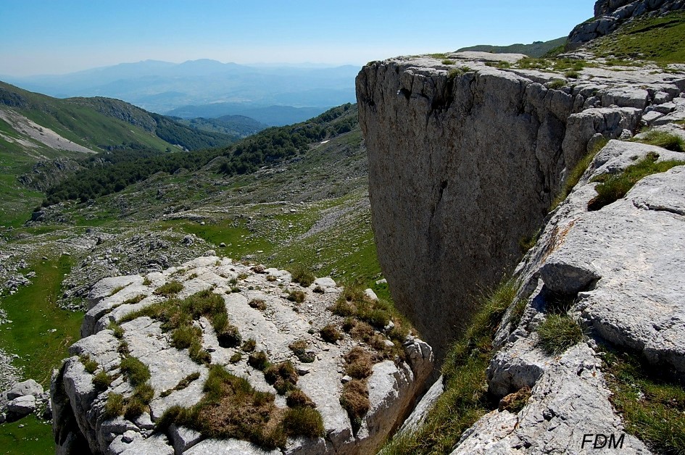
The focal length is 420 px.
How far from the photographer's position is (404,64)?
24422 millimetres

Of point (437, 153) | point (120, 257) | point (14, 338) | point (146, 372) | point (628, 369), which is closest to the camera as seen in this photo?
point (628, 369)

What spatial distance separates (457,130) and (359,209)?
5918cm

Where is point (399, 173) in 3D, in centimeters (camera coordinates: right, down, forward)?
(355, -339, 2606)

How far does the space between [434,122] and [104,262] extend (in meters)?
70.3

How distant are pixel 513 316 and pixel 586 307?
1.60 metres

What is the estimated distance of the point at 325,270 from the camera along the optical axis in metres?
55.2

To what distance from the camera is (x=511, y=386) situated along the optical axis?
6895 mm

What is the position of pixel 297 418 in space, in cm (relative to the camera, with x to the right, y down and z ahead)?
(-114, 483, 1050)

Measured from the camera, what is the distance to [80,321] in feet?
190

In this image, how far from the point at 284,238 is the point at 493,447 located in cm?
7517

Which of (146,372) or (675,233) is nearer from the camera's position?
(675,233)

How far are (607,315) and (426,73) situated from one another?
18116 mm

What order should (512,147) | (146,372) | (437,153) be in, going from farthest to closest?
1. (437,153)
2. (512,147)
3. (146,372)

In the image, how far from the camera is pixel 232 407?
10625 millimetres

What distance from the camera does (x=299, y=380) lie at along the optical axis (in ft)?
39.3

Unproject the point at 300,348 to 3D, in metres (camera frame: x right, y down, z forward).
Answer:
(-1.33, 3.82, 13.15)

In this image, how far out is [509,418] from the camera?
242 inches

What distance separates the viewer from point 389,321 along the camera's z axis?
48.4ft

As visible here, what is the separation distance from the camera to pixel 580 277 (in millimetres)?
7605

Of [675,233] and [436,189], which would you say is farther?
[436,189]

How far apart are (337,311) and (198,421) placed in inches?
244

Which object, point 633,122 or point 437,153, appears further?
point 437,153
